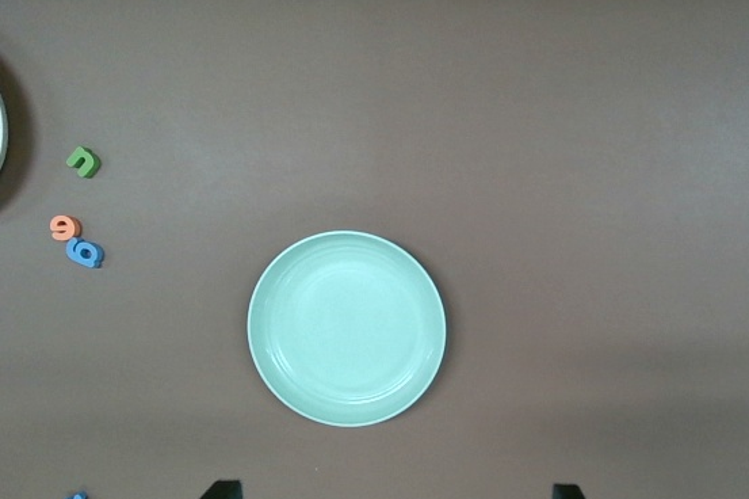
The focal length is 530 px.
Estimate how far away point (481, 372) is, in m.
0.550
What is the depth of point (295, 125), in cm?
52.2
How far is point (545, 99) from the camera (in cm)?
51.4
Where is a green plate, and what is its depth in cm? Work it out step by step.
Location: (347, 315)
Opposite edges: (248, 328), (446, 328)
Span in the image = 446 - 248 = 198 px
Physical span ≈ 19.9 cm
Distance = focal length × physical span / span in the image = 530 × 19.9 / 198 = 53.3 cm
